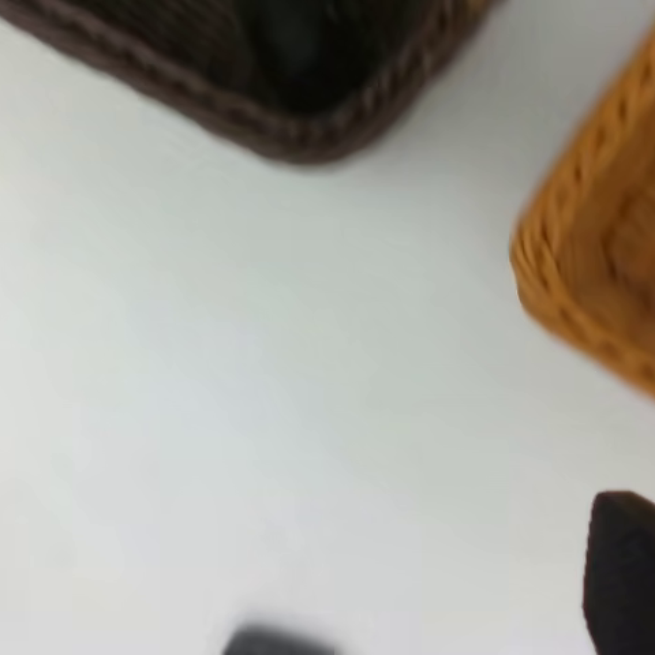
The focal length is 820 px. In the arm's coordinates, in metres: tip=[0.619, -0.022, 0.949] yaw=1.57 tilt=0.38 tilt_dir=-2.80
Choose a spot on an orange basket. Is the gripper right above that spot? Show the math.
Orange basket: pixel (607, 266)
Spot straight below the gripper: (325, 387)
Offset right in the picture ≈ 0.101 m
Offset up in the picture ≈ 0.047 m
Picture right, in the arm's axes = (cos(yaw), sin(yaw)) = (cos(1.57), sin(1.57)) = (0.001, 1.000)
Picture up, in the arm's axes = (-sin(yaw), cos(yaw)) = (-1.000, 0.001)
Move = offset right · picture right + offset up · picture up = 0.101 · (0.001, 1.000) + 0.047 · (-1.000, 0.001) = (-0.047, 0.101) m
Target = tip + move = (0.619, -0.022) + (-0.047, 0.101) = (0.572, 0.079) m
Distance to move = √((-0.047)² + 0.101²) = 0.111 m
Lined up (within 0.02 m)? 0.111 ≥ 0.02, so no
